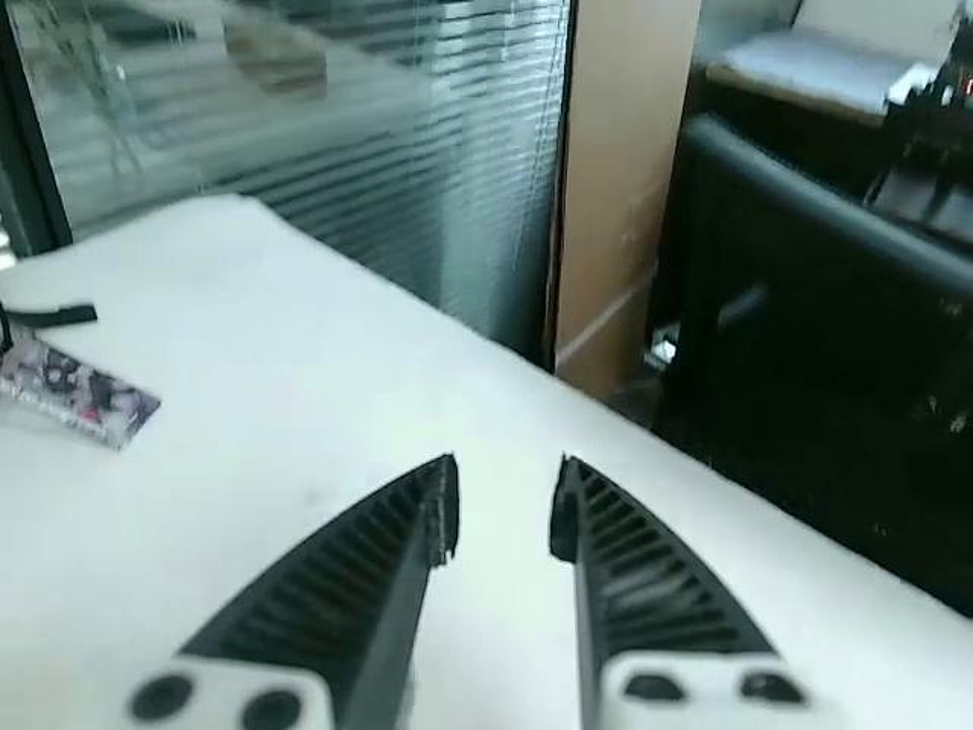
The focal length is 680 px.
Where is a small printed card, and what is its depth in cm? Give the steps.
Position in the image: (76, 399)
Edges: (58, 422), (88, 365)
Size in the image = sqrt((88 - 58)^2 + (422 - 365)^2) = 64 px
Real size ≈ 4.5 cm
Depth = focal length * real size / size in the image = 680 * 4.5 / 64 = 47.8 cm
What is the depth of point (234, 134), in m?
0.743
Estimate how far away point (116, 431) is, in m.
0.452
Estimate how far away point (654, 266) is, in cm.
155.6
